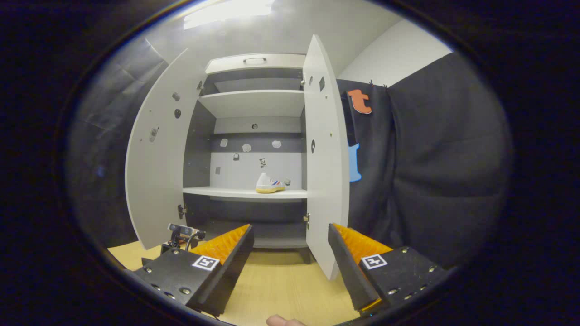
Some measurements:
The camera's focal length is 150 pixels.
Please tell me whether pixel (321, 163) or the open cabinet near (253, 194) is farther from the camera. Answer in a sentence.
I'd go with the open cabinet near (253, 194).
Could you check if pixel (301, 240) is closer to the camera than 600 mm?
yes
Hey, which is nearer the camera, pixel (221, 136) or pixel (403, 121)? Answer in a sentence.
Pretty sure it's pixel (221, 136).
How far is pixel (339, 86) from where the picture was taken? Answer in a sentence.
The camera is 1026 mm from pixel (339, 86).
